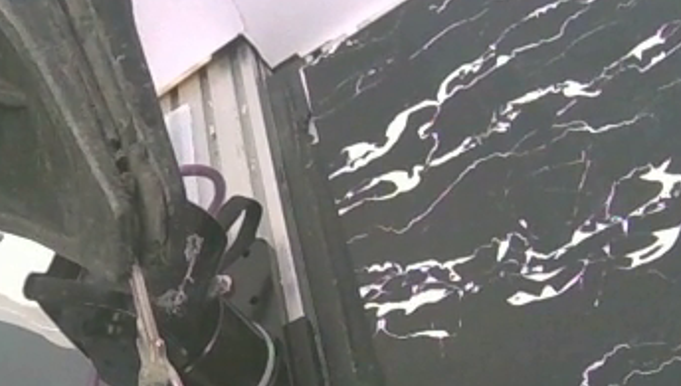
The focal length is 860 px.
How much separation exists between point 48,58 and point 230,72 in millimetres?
573

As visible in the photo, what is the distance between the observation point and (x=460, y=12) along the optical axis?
591 mm

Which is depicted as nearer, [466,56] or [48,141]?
[48,141]

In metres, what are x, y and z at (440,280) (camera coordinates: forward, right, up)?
(0.462, 0.049, -0.046)

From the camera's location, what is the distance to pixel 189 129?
2.233 feet

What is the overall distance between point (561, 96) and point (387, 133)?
103 mm

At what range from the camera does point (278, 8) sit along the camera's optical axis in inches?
27.16

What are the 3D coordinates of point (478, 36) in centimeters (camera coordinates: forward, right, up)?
(56.7, 7.9, 9.3)

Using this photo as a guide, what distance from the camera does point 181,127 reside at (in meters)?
0.69

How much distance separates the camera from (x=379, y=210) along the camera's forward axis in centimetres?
51.4

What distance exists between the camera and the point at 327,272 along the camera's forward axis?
1.658 ft

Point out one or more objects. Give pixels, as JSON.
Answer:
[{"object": "silver key", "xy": [147, 343]}]

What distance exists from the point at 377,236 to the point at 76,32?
0.37 meters

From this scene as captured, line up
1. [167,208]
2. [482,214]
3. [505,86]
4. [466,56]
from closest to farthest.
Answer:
[167,208]
[482,214]
[505,86]
[466,56]

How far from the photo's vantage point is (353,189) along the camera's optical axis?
0.54 meters

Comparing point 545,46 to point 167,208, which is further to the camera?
point 545,46

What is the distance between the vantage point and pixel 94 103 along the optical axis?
0.13m

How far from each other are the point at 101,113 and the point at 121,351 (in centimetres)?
26.3
